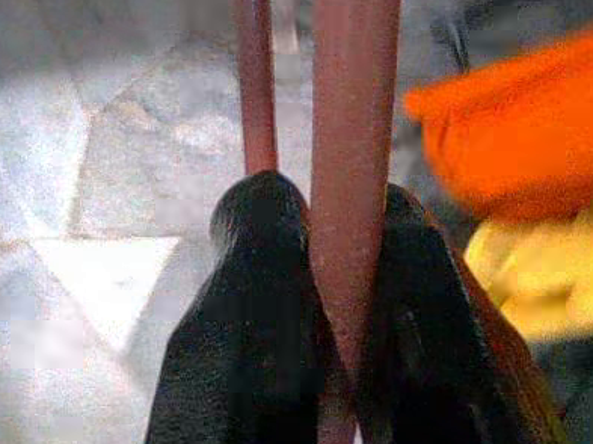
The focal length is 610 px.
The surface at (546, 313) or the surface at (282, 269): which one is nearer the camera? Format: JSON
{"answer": "surface at (282, 269)"}
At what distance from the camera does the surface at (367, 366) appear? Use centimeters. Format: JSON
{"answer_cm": 7.2}
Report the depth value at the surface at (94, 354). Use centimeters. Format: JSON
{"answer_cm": 73.0}
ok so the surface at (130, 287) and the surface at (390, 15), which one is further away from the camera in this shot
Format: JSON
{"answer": "surface at (130, 287)"}
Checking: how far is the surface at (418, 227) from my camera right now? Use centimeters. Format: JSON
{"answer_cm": 7.5}
